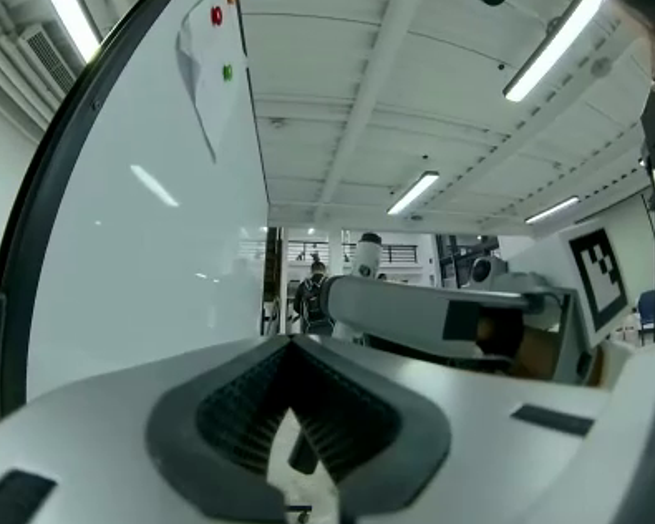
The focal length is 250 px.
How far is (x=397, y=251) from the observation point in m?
3.857

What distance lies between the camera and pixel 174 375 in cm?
6.8

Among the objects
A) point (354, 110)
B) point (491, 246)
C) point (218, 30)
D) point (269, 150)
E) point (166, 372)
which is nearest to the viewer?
point (166, 372)

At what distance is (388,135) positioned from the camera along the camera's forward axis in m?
2.402

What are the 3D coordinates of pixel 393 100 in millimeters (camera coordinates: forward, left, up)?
(1933, -634, 1409)

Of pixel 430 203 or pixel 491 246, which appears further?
pixel 491 246

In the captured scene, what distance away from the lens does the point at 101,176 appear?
0.366ft

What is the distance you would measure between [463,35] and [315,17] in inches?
42.71

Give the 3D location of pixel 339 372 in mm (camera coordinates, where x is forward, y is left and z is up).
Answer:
(83, -4, -37)

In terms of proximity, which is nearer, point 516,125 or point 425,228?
point 516,125

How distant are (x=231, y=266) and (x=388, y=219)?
3.355 metres

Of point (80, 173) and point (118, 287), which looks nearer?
point (80, 173)

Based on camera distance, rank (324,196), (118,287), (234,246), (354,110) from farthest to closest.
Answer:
(324,196) → (354,110) → (234,246) → (118,287)

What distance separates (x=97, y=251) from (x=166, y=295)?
0.116m

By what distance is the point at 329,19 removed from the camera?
1179 mm

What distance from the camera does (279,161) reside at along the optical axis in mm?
2784

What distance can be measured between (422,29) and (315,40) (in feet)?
2.504

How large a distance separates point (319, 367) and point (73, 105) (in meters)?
0.176

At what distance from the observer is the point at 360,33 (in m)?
1.303

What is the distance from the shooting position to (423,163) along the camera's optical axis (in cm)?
290.3

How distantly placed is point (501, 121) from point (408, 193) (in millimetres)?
1337

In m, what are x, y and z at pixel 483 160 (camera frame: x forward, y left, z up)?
(2.806, -2.017, 1.210)

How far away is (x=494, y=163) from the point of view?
2671 millimetres
